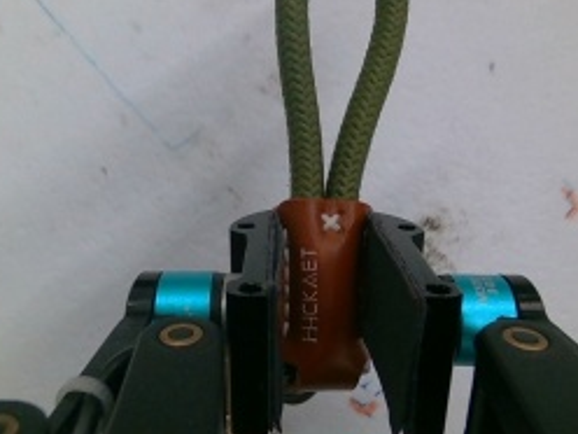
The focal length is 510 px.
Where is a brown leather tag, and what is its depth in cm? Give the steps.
Position in the image: (325, 353)
Edges: (323, 199), (323, 388)
Size in pixels = 388 − 199 = 189 px
Physical size ≈ 3.6 cm
Depth = focal length × physical size / size in pixels = 510 × 3.6 / 189 = 9.7 cm
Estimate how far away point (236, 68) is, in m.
0.174
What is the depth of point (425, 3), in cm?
18.0
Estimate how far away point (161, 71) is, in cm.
17.3
